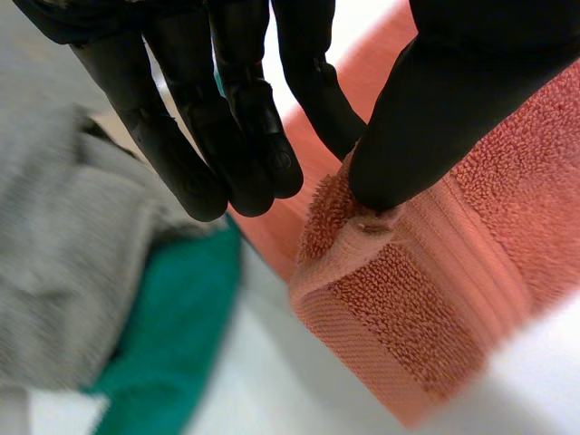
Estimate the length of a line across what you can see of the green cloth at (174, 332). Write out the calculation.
Real span ≈ 6.2 cm
Endpoints: (132, 311), (217, 353)
Span in the image = sqrt((217 - 132)^2 + (353 - 311)^2) = 95 px
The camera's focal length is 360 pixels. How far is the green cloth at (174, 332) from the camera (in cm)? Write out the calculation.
Depth = focal length * real span / span in the image = 360 * 6.2 / 95 = 23.5 cm
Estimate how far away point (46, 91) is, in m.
0.53
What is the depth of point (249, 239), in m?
0.27
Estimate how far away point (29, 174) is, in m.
0.25
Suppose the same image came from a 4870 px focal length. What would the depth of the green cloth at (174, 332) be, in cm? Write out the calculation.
Depth = focal length * real span / span in the image = 4870 * 6.2 / 95 = 317.8 cm
